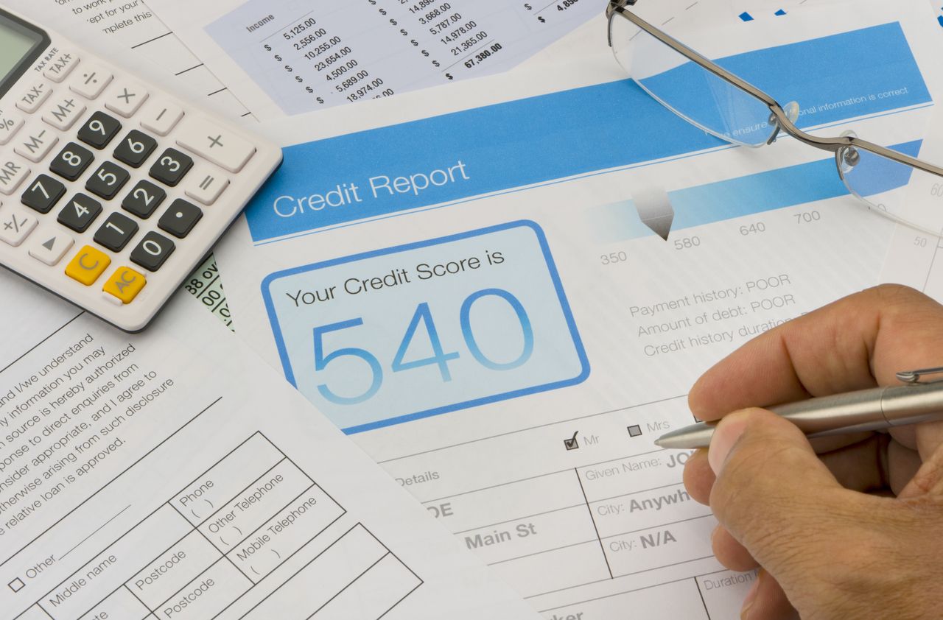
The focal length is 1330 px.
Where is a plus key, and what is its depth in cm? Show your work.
Position in the image: (214, 143)
Endpoints: (179, 127), (248, 159)
Apparent span = √((248 − 179)² + (159 − 127)²) = 76 px
Physical span ≈ 2.0 cm
Depth = focal length × physical span ÷ apparent span = 1330 × 2.0 ÷ 76 = 35.0 cm
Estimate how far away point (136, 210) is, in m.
0.338
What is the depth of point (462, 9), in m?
0.385
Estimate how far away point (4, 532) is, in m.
0.312
